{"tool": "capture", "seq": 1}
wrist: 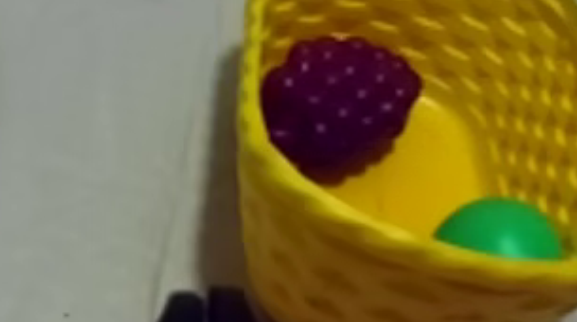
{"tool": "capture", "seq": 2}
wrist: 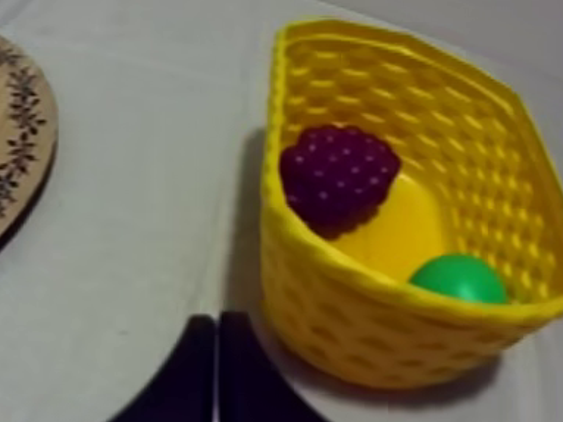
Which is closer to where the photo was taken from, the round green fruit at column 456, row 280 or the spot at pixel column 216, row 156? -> The round green fruit at column 456, row 280.
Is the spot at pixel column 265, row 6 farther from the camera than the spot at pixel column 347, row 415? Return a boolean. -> True
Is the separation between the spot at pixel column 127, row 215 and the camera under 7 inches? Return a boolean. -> False
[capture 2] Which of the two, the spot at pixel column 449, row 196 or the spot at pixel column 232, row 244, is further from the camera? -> The spot at pixel column 449, row 196.
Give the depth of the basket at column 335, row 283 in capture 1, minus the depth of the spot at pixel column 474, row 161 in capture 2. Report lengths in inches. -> -5.8 inches.
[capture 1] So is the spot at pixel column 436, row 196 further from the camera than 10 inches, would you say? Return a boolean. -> True
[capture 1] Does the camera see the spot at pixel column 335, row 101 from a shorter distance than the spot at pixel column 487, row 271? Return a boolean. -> False
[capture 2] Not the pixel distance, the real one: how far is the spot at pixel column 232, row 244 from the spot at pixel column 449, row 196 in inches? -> 6.7 inches.
